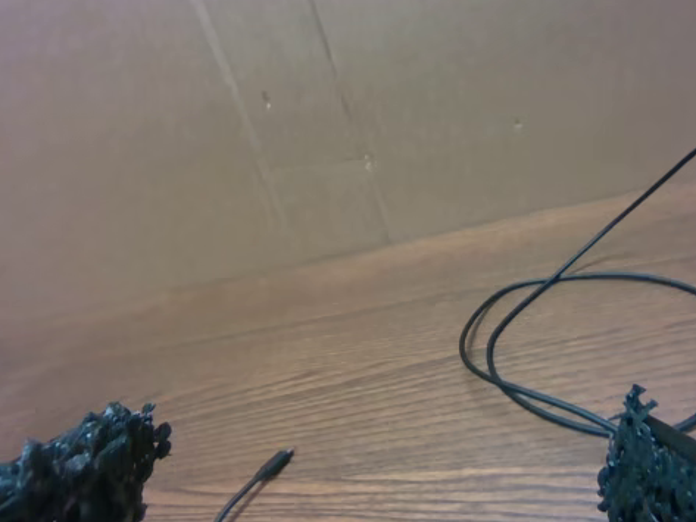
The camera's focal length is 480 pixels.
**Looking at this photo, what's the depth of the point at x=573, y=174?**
55.6cm.

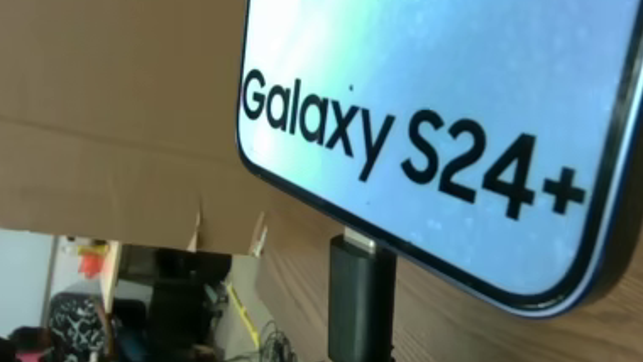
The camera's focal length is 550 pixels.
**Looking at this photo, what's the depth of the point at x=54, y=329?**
303.1cm.

